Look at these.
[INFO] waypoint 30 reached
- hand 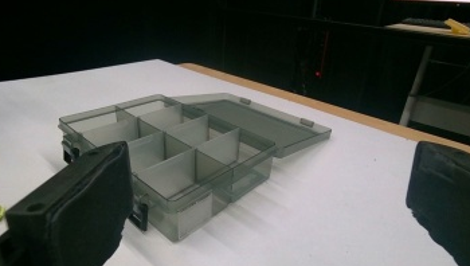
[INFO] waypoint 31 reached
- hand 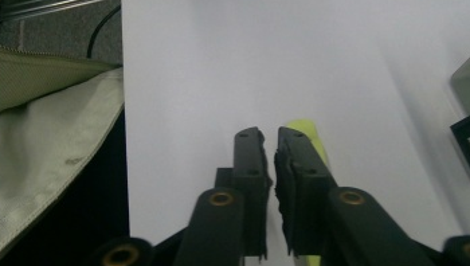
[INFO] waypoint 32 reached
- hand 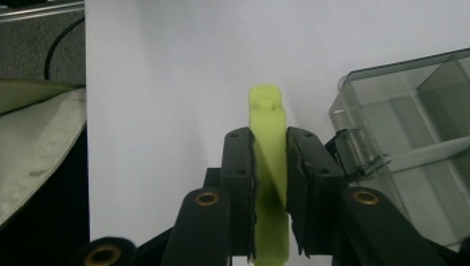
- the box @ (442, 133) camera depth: 17cm
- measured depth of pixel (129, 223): 16cm
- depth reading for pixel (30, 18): 106cm
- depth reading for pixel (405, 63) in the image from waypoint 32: 16cm
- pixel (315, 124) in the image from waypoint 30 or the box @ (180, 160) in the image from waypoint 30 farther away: pixel (315, 124) in the image from waypoint 30
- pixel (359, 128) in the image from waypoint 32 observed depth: 15cm
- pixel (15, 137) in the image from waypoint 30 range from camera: 35cm
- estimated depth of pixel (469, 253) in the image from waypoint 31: 5cm
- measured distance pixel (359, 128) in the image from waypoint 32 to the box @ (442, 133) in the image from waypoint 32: 7cm
